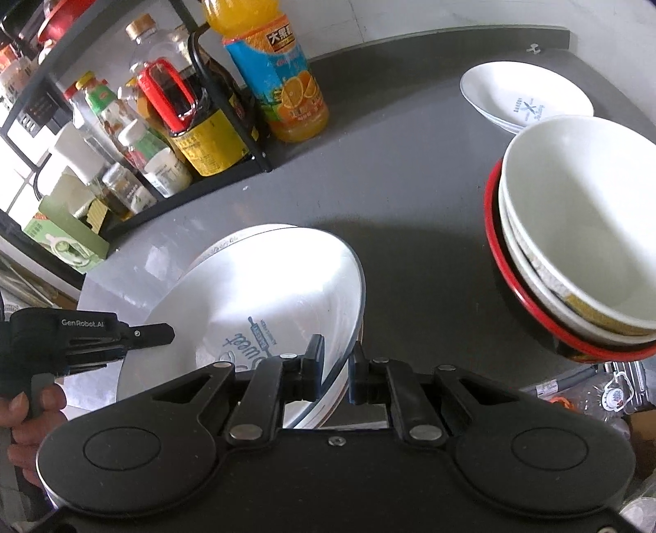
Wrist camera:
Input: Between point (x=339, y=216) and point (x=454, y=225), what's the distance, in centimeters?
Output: 11.4 centimeters
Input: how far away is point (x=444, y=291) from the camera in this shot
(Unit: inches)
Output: 9.2 inches
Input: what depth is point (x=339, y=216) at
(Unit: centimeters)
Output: 30.2 centimeters
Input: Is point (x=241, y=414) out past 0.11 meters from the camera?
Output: nope
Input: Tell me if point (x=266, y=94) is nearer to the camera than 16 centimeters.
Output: nope
